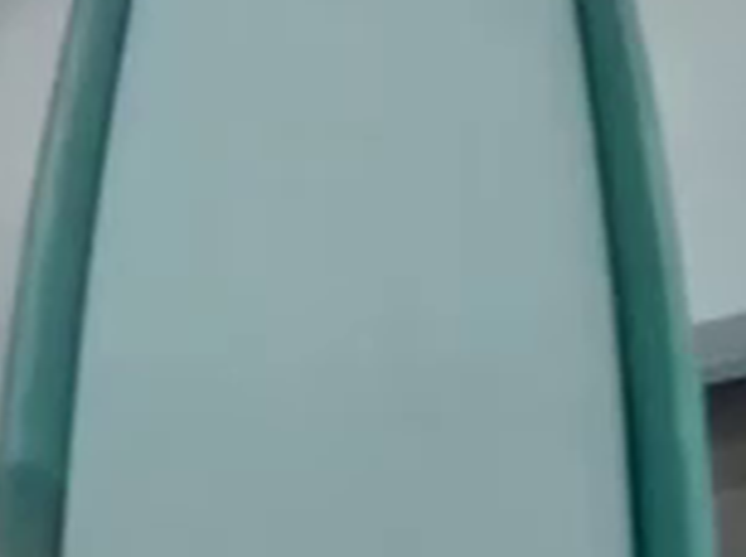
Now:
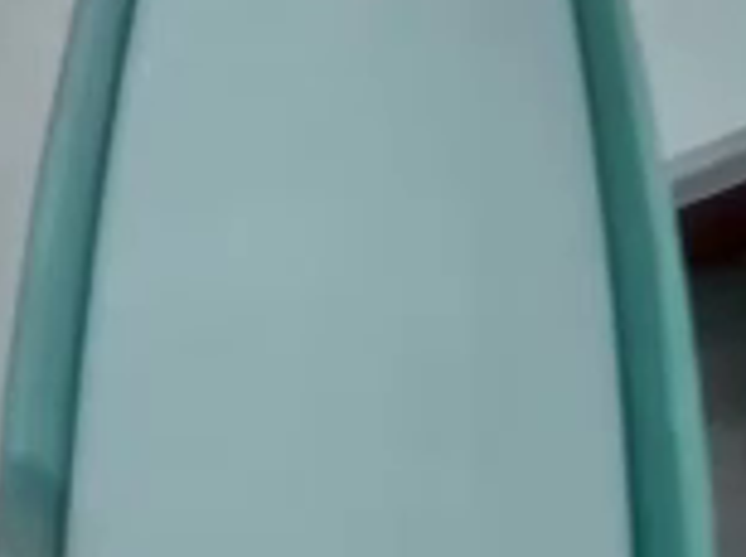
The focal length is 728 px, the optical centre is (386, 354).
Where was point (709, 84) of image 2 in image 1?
out of view
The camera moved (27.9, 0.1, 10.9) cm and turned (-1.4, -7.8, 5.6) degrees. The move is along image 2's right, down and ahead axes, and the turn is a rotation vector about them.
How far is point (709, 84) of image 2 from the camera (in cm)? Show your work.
Match in image 1: out of view, so can't triangulate
Depth by eye ≈ 37.6 cm
